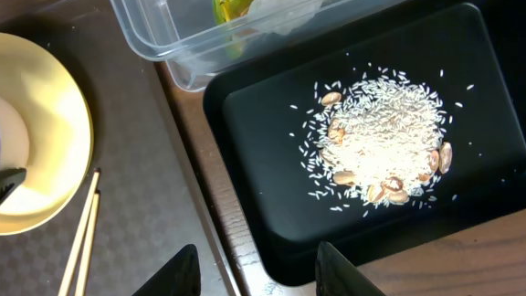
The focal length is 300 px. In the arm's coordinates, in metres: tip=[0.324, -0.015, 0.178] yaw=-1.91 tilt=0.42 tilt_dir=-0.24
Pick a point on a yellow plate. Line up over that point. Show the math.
Yellow plate: pixel (10, 67)
Going straight down, the gripper lands at: (261, 194)
Gap right in the image: about -0.241 m
Gap up in the image: about 0.122 m
Image right, in the arm's axes = (cos(yaw), sin(yaw)) = (cos(-1.91), sin(-1.91)) = (-0.333, -0.943)
Image up, in the arm's axes = (-sin(yaw), cos(yaw)) = (0.943, -0.333)
Move = gap right * image right + gap up * image up = -0.241 * (-0.333, -0.943) + 0.122 * (0.943, -0.333) = (0.195, 0.187) m
New position = tip + move = (0.324, -0.015) + (0.195, 0.187) = (0.519, 0.172) m
Length of the move = sqrt(0.195^2 + 0.187^2) = 0.270 m
Lined up before moving (within 0.02 m)? 0.270 >= 0.02, so no
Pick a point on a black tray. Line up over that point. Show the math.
Black tray: pixel (444, 41)
Going straight down, the gripper lands at: (261, 194)
Gap right in the image: about 0.165 m
Gap up in the image: about 0.142 m
Image right, in the arm's axes = (cos(yaw), sin(yaw)) = (cos(-1.91), sin(-1.91)) = (-0.333, -0.943)
Image up, in the arm's axes = (-sin(yaw), cos(yaw)) = (0.943, -0.333)
Move = gap right * image right + gap up * image up = 0.165 * (-0.333, -0.943) + 0.142 * (0.943, -0.333) = (0.079, -0.203) m
New position = tip + move = (0.324, -0.015) + (0.079, -0.203) = (0.403, -0.218) m
Length of the move = sqrt(0.079^2 + (-0.203)^2) = 0.218 m
Lined up before moving (within 0.02 m)? 0.218 >= 0.02, so no
